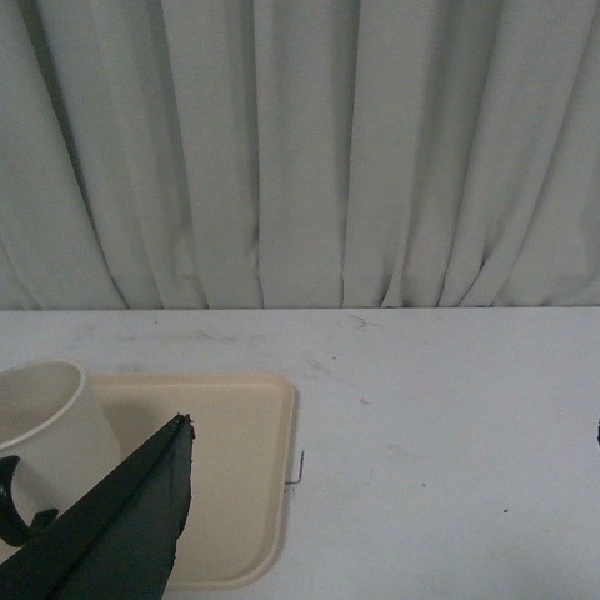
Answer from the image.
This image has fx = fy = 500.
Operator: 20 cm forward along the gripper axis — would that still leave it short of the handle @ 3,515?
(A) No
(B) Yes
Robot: (A)
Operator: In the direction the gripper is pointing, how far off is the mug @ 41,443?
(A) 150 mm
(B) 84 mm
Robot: (A)
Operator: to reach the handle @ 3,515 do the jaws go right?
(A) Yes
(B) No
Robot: (B)
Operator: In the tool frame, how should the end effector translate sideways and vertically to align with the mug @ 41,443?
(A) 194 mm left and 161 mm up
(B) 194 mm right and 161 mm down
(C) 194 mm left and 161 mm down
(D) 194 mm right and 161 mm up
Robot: (C)
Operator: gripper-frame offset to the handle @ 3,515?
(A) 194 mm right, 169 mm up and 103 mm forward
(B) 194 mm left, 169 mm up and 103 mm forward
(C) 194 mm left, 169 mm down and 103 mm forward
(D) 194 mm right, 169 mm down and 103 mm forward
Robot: (C)
